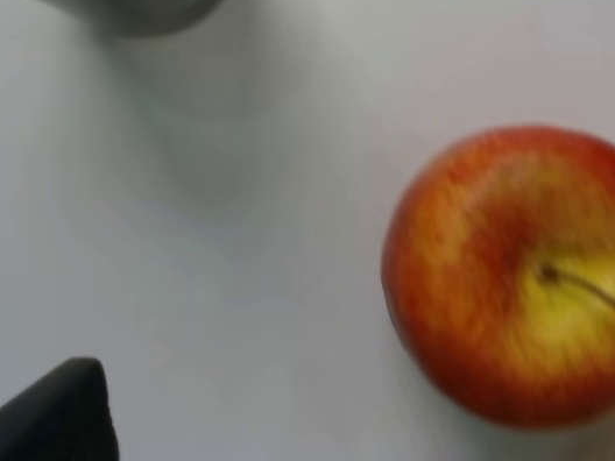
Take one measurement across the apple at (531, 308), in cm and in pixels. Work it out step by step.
True size ≈ 7.1 cm
Edges: (531, 127), (531, 427)
Size in pixels = 427 - 127 = 300 px
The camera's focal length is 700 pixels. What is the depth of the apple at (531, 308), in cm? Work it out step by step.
Distance from the camera = focal length * true size / size in pixels = 700 * 7.1 / 300 = 16.6 cm
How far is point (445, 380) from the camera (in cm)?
16.5
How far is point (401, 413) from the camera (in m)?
0.23
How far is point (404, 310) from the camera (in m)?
0.17
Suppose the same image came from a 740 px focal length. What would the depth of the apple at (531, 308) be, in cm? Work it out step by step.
Distance from the camera = focal length * true size / size in pixels = 740 * 7.1 / 300 = 17.5 cm
